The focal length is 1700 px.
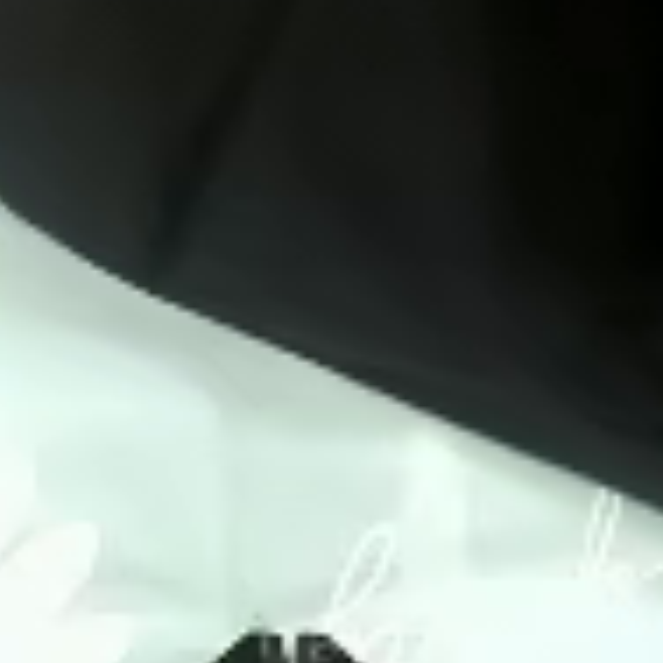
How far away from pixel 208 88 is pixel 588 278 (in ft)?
0.333

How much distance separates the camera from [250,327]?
1.049 ft

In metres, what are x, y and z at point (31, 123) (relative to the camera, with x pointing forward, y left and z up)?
(0.292, 0.051, 0.036)

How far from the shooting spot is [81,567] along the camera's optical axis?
301 mm

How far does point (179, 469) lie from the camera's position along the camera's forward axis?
0.312m

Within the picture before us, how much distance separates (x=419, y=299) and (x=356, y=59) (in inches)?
1.94

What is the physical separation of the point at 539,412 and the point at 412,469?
0.115 feet

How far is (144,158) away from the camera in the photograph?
30.5 centimetres

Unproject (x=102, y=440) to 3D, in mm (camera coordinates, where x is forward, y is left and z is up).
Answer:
(303, 41, -20)

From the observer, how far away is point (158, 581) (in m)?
0.310

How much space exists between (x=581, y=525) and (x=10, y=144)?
0.512ft

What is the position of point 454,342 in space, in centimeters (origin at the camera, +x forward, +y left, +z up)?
(34.8, -2.5, -0.2)

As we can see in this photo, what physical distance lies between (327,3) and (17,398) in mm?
98

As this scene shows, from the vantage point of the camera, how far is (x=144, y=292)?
307 millimetres

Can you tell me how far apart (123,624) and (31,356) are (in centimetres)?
5.2

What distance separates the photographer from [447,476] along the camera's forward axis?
0.349 m

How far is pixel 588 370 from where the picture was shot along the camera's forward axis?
369mm

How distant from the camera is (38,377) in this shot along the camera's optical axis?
0.968ft
